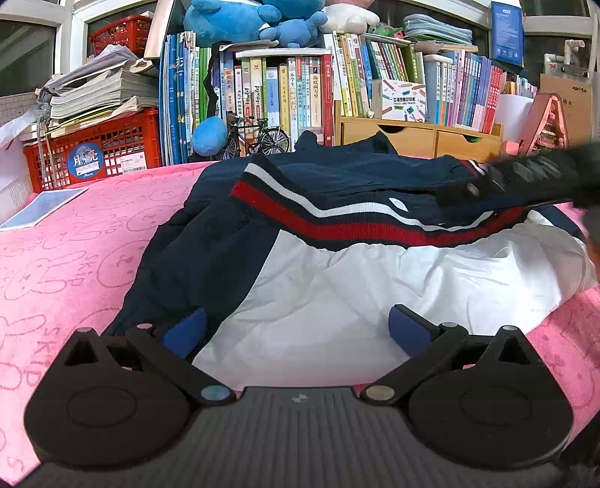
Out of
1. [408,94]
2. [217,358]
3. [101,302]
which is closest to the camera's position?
[217,358]

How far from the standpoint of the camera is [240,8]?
40.2 centimetres

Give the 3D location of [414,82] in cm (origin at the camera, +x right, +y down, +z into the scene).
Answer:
(28.1, -39.7, 56.4)

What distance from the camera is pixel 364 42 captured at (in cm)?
51.5

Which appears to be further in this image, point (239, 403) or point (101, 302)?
point (101, 302)

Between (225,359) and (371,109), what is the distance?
614 mm

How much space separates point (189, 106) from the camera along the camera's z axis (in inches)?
18.34

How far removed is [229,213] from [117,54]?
46.2 cm

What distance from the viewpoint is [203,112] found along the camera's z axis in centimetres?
48.6

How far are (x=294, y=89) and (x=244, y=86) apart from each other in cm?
10.5

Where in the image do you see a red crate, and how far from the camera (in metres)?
[112,149], 0.447 metres

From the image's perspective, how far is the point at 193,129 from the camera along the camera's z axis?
491mm

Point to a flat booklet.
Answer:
(41,207)

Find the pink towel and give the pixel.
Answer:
(75, 262)

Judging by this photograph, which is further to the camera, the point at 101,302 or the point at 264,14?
the point at 264,14

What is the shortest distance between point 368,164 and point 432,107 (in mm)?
366

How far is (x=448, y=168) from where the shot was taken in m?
0.368

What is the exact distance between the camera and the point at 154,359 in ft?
0.230

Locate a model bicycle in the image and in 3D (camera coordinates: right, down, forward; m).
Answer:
[255, 136], at (-0.091, -0.221, 0.545)

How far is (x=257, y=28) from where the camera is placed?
445 mm

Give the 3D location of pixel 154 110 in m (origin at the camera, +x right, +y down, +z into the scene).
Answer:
(-0.270, -0.248, 0.431)
